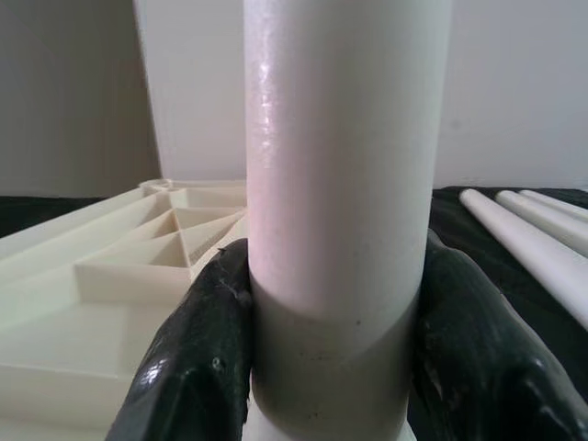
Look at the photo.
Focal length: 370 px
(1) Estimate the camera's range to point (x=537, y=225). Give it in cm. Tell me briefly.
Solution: Maybe 43.8 cm.
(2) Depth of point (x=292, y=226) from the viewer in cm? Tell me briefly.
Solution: I'd say 6.3 cm.
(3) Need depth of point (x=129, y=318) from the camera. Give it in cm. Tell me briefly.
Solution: 25.3 cm, roughly.
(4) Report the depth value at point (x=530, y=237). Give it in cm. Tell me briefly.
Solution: Roughly 36.9 cm from the viewpoint.
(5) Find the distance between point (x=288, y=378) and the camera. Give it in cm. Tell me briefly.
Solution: It's 7.0 cm away.
